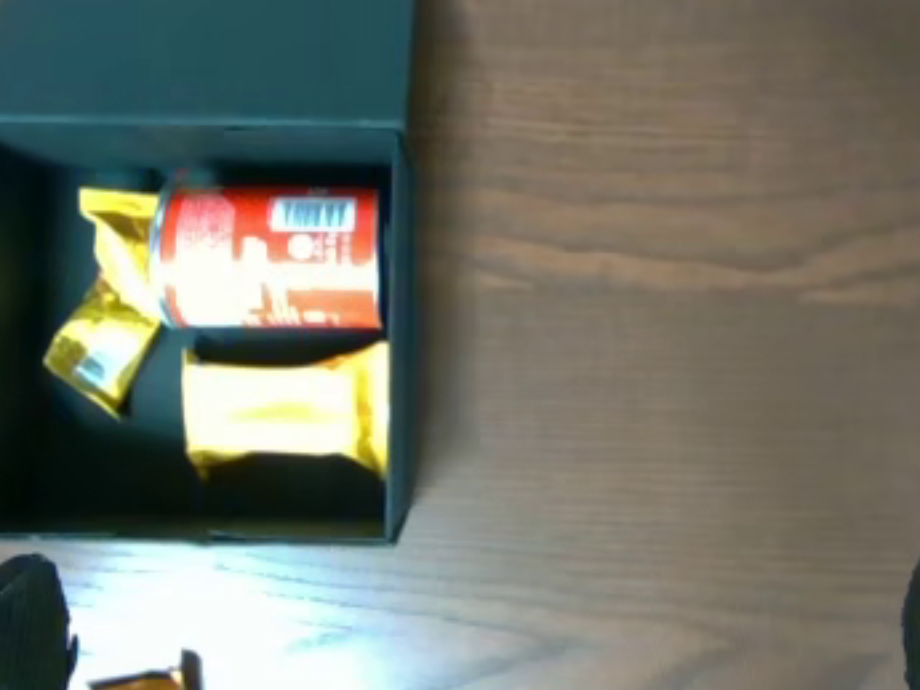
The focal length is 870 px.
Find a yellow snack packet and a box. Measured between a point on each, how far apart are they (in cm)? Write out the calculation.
Yellow snack packet: at (305, 411), depth ≈ 41.0 cm
Box: at (193, 49), depth ≈ 39.6 cm
Difference across the image ≈ 17.5 cm
Depth difference = 41.0 − 39.6 = 1.4 cm
Total distance = √(difference across the image² + depth difference²) = √(17.5² + 1.4²) = 17.6 cm
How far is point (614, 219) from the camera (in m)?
0.455
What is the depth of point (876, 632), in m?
0.440
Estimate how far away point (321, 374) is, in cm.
41.1
